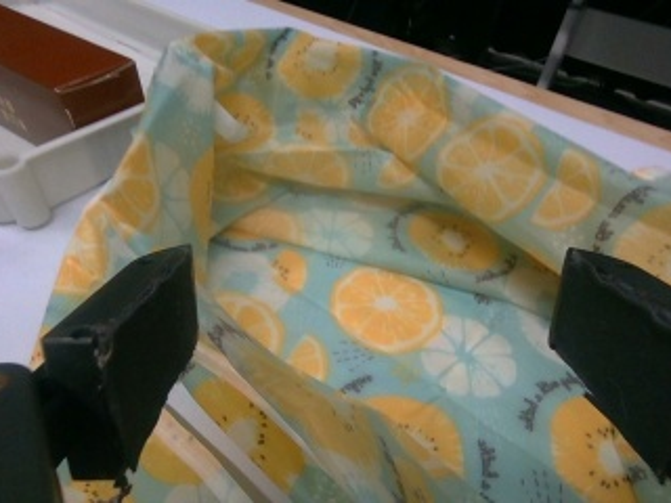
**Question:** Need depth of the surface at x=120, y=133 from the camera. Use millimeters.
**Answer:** ~249mm

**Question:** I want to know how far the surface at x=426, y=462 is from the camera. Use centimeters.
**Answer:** ~15.5cm

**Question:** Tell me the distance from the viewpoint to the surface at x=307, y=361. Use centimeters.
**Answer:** ~19.0cm

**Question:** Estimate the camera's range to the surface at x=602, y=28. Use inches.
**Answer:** ~54.8in

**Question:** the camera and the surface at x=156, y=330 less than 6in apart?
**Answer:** Yep

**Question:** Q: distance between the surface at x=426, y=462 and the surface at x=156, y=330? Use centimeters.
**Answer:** ~11.7cm

